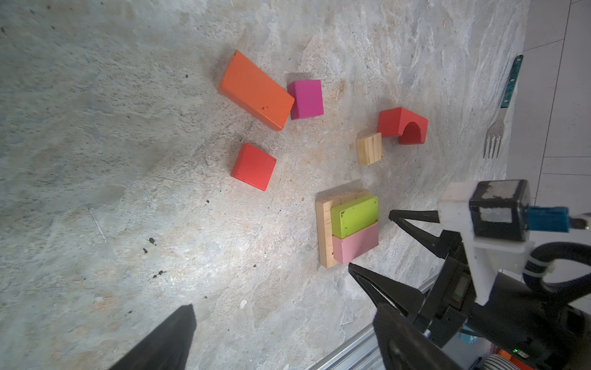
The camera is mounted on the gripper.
**Question:** If I crop a thin strip at a time from the right side, which of the magenta cube seen at column 307, row 99 or the dark-handled fork seen at column 505, row 105 stays in the picture longer?
(A) the magenta cube
(B) the dark-handled fork
**Answer:** A

**Question:** If paint floods the photo upward from the bottom, does the red cube seen at column 254, row 167 stay clear of it longer than the magenta cube seen at column 307, row 99?
(A) yes
(B) no
**Answer:** B

**Question:** If the photo were cut vertically halfway between the red cube seen at column 254, row 167 and the small tan block seen at column 370, row 148, would the small tan block seen at column 370, row 148 be on the left or right piece?
(A) left
(B) right
**Answer:** B

**Question:** After a left-right flip of the image, is the orange brick seen at column 256, row 90 to the left or right of the dark-handled fork seen at column 505, row 105?
(A) left
(B) right
**Answer:** B

**Question:** Suppose the red arch seen at column 402, row 125 got nudged directly toward the red cube seen at column 254, row 167. Would it move to the right or left in the image?
(A) right
(B) left
**Answer:** B

**Question:** If each half of the frame held a separate inventory, which half's inventory, left or right, would be missing the red arch seen at column 402, row 125?
(A) right
(B) left
**Answer:** B

